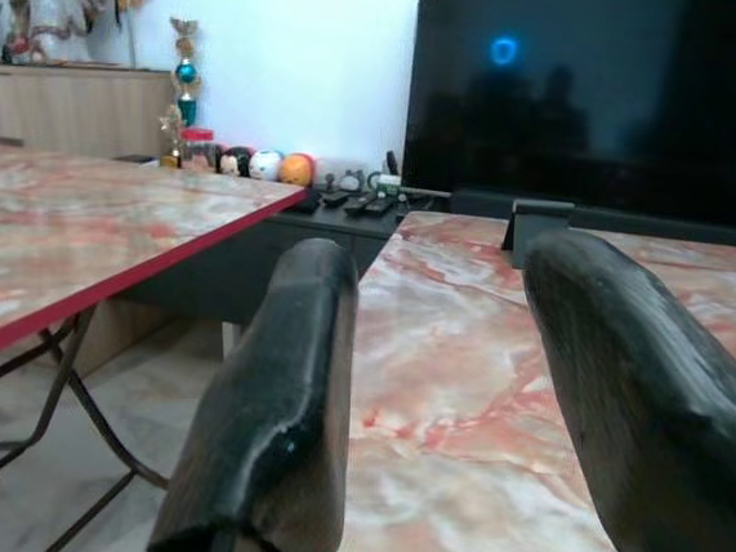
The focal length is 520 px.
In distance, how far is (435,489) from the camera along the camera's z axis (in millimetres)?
266

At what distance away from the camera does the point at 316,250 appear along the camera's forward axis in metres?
0.089

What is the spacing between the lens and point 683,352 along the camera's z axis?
0.062 m

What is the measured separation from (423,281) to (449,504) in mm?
303

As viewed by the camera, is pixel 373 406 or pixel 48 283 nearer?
pixel 373 406

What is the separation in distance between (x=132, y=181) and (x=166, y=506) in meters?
0.931

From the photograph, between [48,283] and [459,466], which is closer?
[459,466]

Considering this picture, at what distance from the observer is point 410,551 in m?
0.230

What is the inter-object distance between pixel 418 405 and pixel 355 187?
1376 millimetres

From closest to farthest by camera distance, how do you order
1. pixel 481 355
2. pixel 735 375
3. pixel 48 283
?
pixel 735 375 → pixel 481 355 → pixel 48 283

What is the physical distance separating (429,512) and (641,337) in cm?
21.4

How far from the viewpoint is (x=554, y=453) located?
0.978 ft

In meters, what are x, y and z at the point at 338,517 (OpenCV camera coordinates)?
(-0.004, 0.034, 0.074)

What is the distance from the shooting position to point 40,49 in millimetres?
1561

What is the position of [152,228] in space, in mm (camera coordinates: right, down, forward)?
(-264, -58, 638)

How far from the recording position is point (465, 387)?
0.358 meters

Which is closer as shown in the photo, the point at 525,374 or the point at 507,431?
the point at 507,431

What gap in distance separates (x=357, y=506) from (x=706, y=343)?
0.721ft

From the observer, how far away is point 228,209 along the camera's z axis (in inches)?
29.89

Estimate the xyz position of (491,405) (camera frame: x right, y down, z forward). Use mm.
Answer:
(81, 85, 340)

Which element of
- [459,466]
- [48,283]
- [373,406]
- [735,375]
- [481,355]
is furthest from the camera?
[48,283]

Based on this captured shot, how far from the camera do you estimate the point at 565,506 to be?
0.852ft

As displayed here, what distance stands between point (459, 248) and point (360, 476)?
437 mm
